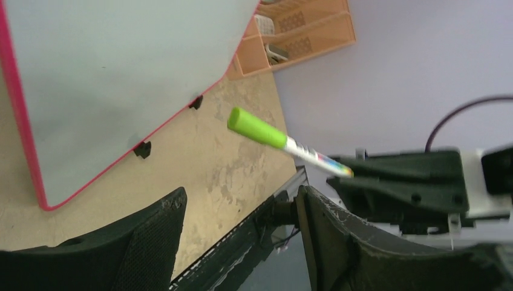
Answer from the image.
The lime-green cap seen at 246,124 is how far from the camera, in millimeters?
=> 133 millimeters
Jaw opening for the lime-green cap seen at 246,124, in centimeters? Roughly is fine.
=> 1 centimeter
